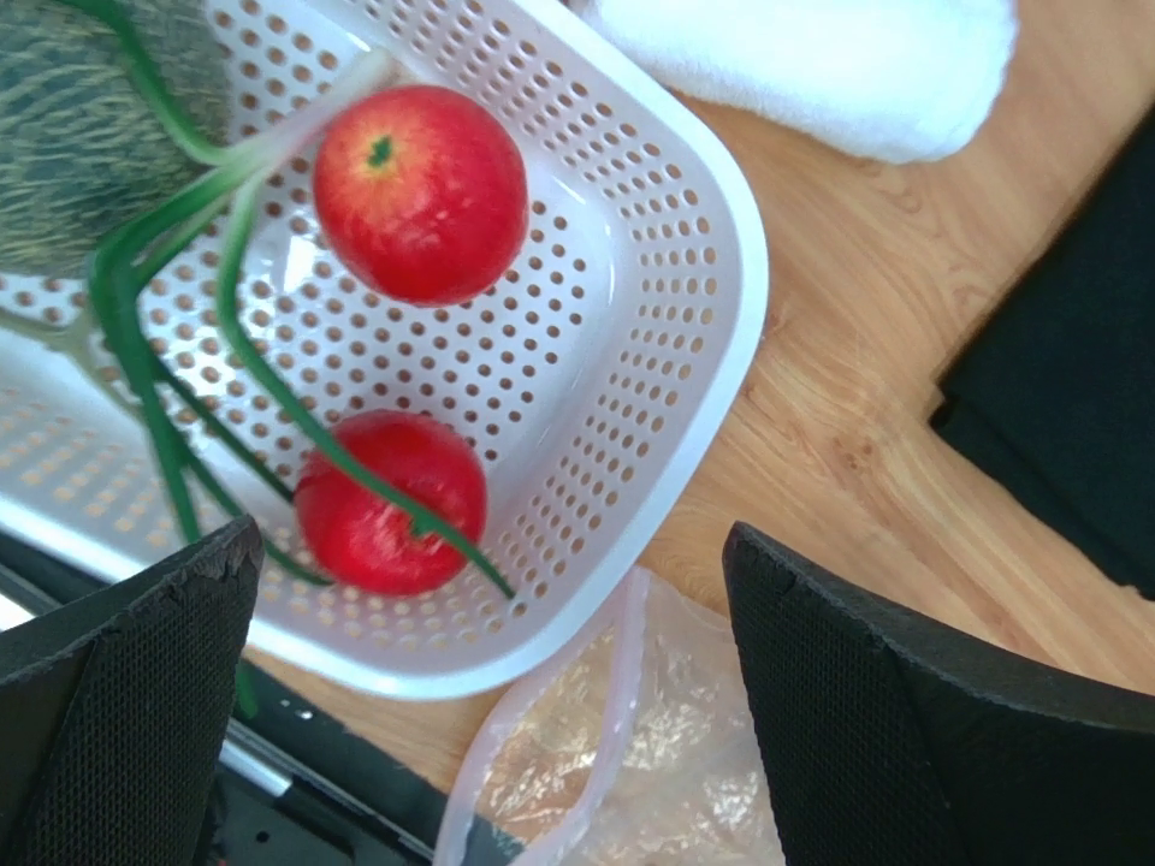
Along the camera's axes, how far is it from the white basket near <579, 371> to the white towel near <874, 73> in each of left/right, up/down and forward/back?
Right: 11.3 cm, up: 11.5 cm, back: 5.6 cm
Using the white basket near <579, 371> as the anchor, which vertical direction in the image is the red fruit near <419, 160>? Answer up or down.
Up
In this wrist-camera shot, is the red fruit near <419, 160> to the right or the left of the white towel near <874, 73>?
Left
